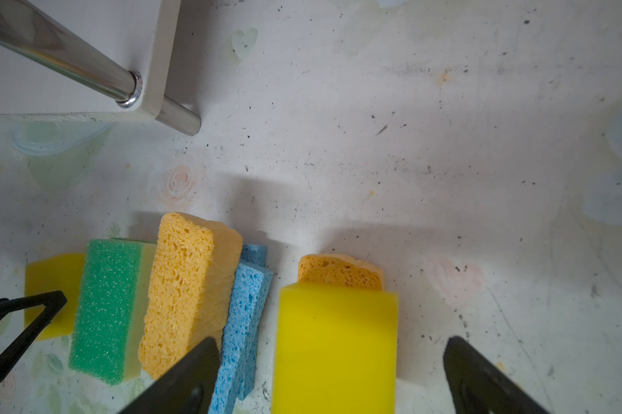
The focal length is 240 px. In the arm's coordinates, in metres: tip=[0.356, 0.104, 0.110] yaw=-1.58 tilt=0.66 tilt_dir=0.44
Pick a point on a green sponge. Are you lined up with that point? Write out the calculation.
Green sponge: at (118, 260)
Where the gripper would land if lowered straight down: (351, 321)
Gap right in the picture ≈ -0.223 m
Gap up in the picture ≈ 0.027 m
Picture right, in the arm's axes = (cos(yaw), sin(yaw)) = (cos(-1.58), sin(-1.58)) = (-0.009, -1.000)
Picture up, in the arm's axes = (-sin(yaw), cos(yaw)) = (1.000, -0.009)
Move = gap right × picture right + gap up × picture up = -0.223 × (-0.009, -1.000) + 0.027 × (1.000, -0.009) = (0.029, 0.223) m
Target = tip + move = (0.356, 0.104) + (0.029, 0.223) = (0.385, 0.327) m
Distance to move = √(0.029² + 0.223²) = 0.225 m
Lined up (within 0.02 m)? 0.225 ≥ 0.02, so no
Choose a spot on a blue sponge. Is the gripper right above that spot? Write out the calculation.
Blue sponge: at (252, 276)
Where the gripper would land if lowered straight down: (351, 321)
Gap right in the picture ≈ -0.087 m
Gap up in the picture ≈ 0.016 m
Picture right, in the arm's axes = (cos(yaw), sin(yaw)) = (cos(-1.58), sin(-1.58)) = (-0.009, -1.000)
Picture up, in the arm's axes = (-sin(yaw), cos(yaw)) = (1.000, -0.009)
Move = gap right × picture right + gap up × picture up = -0.087 × (-0.009, -1.000) + 0.016 × (1.000, -0.009) = (0.017, 0.087) m
Target = tip + move = (0.356, 0.104) + (0.017, 0.087) = (0.373, 0.191) m
Distance to move = √(0.017² + 0.087²) = 0.089 m
Lined up (within 0.02 m)? 0.089 ≥ 0.02, so no
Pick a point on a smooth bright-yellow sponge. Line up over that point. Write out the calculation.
Smooth bright-yellow sponge: at (337, 325)
Where the gripper would land if lowered straight down: (351, 321)
Gap right in the picture ≈ -0.009 m
Gap up in the picture ≈ -0.002 m
Picture right, in the arm's axes = (cos(yaw), sin(yaw)) = (cos(-1.58), sin(-1.58)) = (-0.009, -1.000)
Picture up, in the arm's axes = (-sin(yaw), cos(yaw)) = (1.000, -0.009)
Move = gap right × picture right + gap up × picture up = -0.009 × (-0.009, -1.000) + (-0.002) × (1.000, -0.009) = (-0.002, 0.009) m
Target = tip + move = (0.356, 0.104) + (-0.002, 0.009) = (0.354, 0.113) m
Distance to move = √((-0.002)² + 0.009²) = 0.009 m
Lined up before the move (within 0.02 m)? 0.009 < 0.02, so yes
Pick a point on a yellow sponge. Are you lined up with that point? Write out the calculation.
Yellow sponge: at (198, 251)
Where the gripper would land if lowered straight down: (351, 321)
Gap right in the picture ≈ -0.111 m
Gap up in the picture ≈ 0.035 m
Picture right, in the arm's axes = (cos(yaw), sin(yaw)) = (cos(-1.58), sin(-1.58)) = (-0.009, -1.000)
Picture up, in the arm's axes = (-sin(yaw), cos(yaw)) = (1.000, -0.009)
Move = gap right × picture right + gap up × picture up = -0.111 × (-0.009, -1.000) + 0.035 × (1.000, -0.009) = (0.036, 0.111) m
Target = tip + move = (0.356, 0.104) + (0.036, 0.111) = (0.392, 0.215) m
Distance to move = √(0.036² + 0.111²) = 0.117 m
Lined up (within 0.02 m)? 0.117 ≥ 0.02, so no
